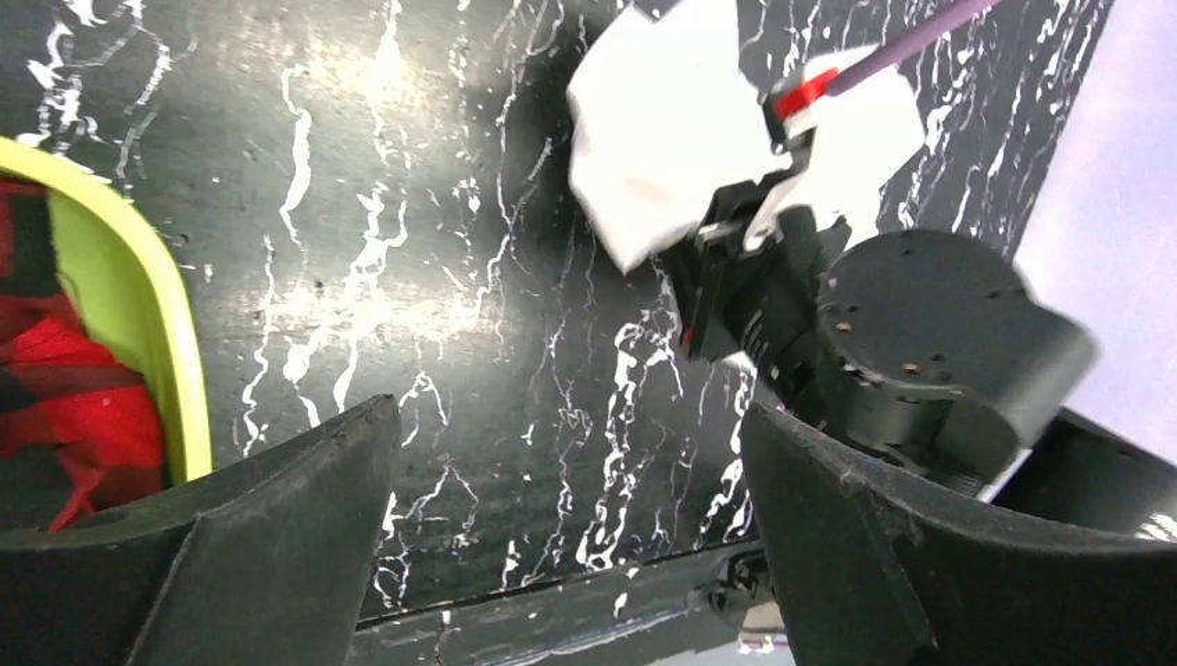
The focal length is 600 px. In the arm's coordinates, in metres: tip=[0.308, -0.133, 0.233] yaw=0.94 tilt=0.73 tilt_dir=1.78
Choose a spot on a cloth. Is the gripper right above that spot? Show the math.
Cloth: at (75, 398)
Spot straight below the gripper: (366, 251)
Offset right in the picture ≈ -0.134 m
Offset up in the picture ≈ -0.044 m
Picture right, in the arm's axes = (cos(yaw), sin(yaw)) = (cos(0.94), sin(0.94)) = (0.590, 0.808)
Picture up, in the arm's axes = (-sin(yaw), cos(yaw)) = (-0.808, 0.590)
Move = offset right × picture right + offset up × picture up = -0.134 × (0.590, 0.808) + (-0.044) × (-0.808, 0.590) = (-0.044, -0.134) m
Target = tip + move = (0.308, -0.133) + (-0.044, -0.134) = (0.264, -0.267) m
Distance to move = √((-0.044)² + (-0.134)²) = 0.141 m
Lined up (within 0.02 m)? 0.141 ≥ 0.02, so no
